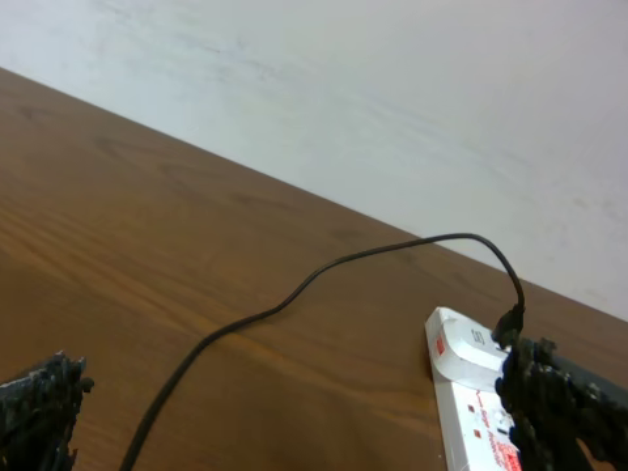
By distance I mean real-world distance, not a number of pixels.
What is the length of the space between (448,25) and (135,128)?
440 mm

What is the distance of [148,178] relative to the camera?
49.7 cm

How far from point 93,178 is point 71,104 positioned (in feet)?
0.757

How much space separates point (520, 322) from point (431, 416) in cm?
10.2

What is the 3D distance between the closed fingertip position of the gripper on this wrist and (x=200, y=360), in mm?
227

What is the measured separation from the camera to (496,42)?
0.517 m

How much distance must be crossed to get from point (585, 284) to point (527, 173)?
0.640 ft

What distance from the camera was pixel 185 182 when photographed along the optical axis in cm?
51.8

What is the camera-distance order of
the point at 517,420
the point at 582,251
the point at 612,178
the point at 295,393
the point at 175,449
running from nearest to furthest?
the point at 517,420 → the point at 175,449 → the point at 295,393 → the point at 612,178 → the point at 582,251

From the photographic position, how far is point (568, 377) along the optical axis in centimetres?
7.9

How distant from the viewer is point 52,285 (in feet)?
1.011

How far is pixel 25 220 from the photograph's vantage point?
1.172 feet

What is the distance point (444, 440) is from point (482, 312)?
0.215 metres

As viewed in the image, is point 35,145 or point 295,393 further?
point 35,145

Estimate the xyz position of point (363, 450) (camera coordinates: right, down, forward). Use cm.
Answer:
(3.2, 14.5, 28.8)

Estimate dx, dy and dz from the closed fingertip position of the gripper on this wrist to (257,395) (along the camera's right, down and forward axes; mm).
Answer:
(-32, 77, 199)

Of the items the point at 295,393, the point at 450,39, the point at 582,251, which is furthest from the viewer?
the point at 582,251

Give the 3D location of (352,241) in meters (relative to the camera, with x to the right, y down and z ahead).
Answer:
(0.047, 0.007, 0.538)

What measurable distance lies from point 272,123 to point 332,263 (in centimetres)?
23.7

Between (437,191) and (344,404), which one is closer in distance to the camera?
(344,404)

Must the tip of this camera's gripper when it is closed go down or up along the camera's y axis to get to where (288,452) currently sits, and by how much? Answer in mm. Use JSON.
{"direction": "down", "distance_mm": 102}

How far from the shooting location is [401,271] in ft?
1.687

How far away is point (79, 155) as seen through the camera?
485mm

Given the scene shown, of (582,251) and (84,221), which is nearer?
(84,221)

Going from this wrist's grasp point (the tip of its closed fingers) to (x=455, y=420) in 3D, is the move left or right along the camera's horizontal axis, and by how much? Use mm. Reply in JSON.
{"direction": "right", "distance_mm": 111}

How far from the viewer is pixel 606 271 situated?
624 millimetres

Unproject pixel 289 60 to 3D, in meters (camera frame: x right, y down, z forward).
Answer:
(-0.033, -0.230, 0.555)
